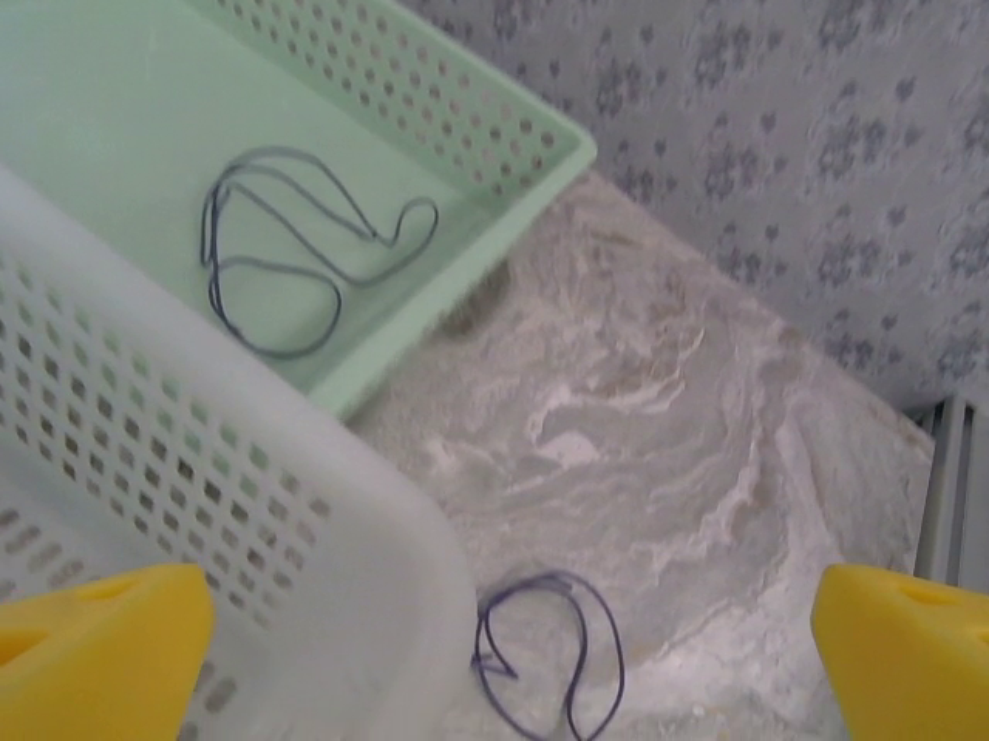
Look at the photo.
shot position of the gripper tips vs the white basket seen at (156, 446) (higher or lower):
lower
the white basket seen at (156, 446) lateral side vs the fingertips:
left
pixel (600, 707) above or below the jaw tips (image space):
below
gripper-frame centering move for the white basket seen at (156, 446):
10.7 cm left; 2.7 cm down
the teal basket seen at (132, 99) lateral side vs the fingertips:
left
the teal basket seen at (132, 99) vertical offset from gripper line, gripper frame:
6.5 cm up
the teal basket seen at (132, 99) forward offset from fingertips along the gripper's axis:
29.7 cm
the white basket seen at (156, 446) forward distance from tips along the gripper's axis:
8.4 cm
